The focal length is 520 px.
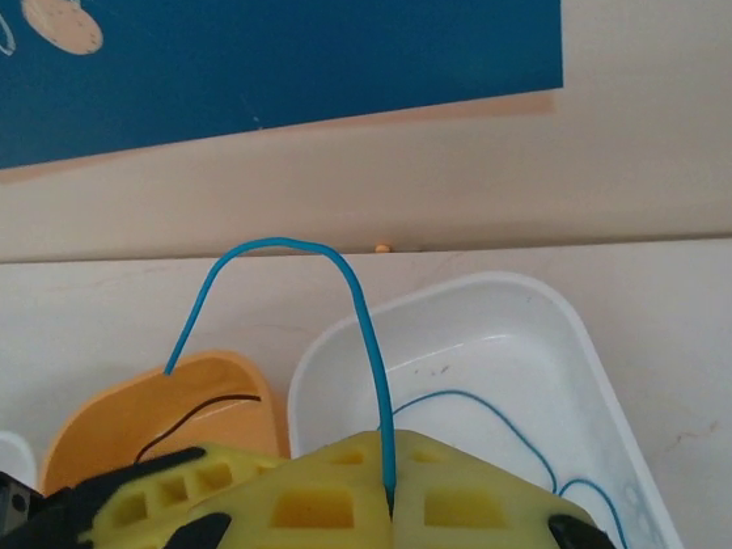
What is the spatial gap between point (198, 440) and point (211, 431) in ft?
0.037

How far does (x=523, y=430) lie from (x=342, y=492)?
25.2 centimetres

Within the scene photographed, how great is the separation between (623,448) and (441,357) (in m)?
0.127

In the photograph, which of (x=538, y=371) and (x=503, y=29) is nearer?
(x=503, y=29)

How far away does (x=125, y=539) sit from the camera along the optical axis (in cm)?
14.2

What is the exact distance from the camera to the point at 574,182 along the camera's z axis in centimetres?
30.0

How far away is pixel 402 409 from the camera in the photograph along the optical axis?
1.069ft

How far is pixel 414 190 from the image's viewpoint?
0.332m

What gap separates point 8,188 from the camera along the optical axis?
1.332 feet

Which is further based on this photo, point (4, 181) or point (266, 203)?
point (4, 181)

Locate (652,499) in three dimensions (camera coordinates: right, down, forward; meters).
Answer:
(0.119, 0.094, 0.208)

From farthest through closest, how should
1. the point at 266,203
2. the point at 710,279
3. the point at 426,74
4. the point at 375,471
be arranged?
the point at 266,203 → the point at 710,279 → the point at 426,74 → the point at 375,471

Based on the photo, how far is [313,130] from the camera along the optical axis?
29.5 centimetres

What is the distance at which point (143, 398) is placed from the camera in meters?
0.343

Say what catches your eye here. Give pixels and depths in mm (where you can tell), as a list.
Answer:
- white tray (490, 281): 277 mm
- light blue cable (280, 243)
- black wire (229, 397)
- orange bowl (215, 359): 320 mm

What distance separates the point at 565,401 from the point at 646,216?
12.9 cm

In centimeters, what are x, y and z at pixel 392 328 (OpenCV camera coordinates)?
(1.6, 3.2, 30.7)

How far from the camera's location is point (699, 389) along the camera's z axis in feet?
0.904
